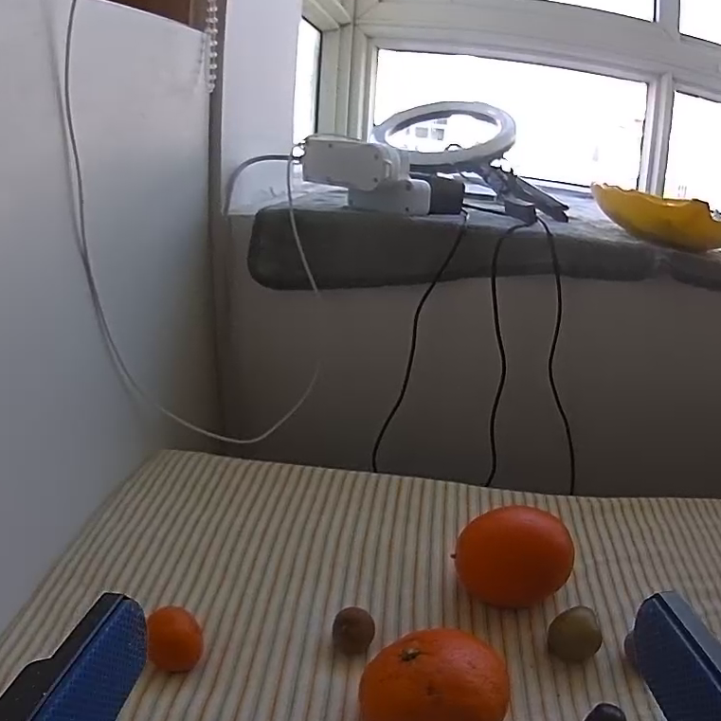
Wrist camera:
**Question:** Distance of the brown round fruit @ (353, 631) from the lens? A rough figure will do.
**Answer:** Approx. 31 cm

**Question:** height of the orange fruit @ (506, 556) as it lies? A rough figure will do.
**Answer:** Approx. 6 cm

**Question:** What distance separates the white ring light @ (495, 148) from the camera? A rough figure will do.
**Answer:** Approx. 82 cm

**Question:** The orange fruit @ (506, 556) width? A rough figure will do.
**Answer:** Approx. 7 cm

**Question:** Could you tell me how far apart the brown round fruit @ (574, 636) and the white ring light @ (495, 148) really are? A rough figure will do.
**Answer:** Approx. 76 cm

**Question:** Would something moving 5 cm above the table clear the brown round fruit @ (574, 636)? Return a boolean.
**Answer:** True

